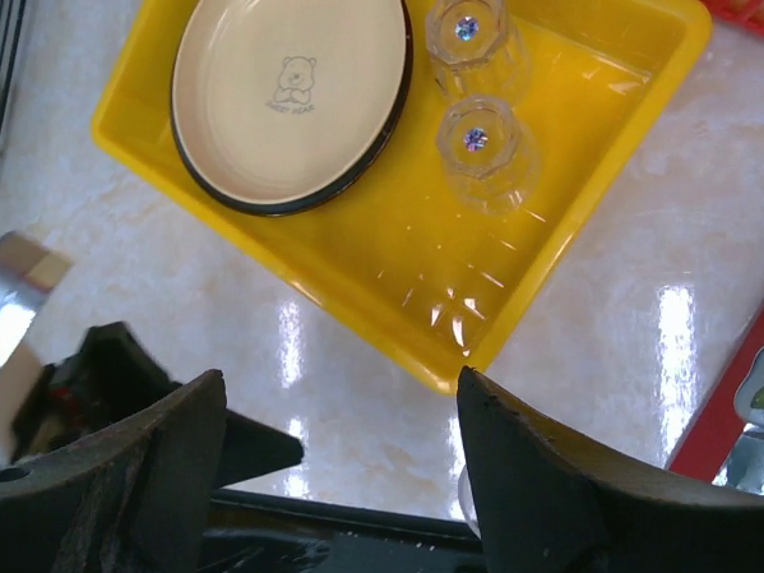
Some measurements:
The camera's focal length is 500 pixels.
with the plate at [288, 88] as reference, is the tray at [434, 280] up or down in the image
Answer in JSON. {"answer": "down"}
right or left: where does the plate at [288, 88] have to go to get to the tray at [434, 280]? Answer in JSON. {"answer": "right"}
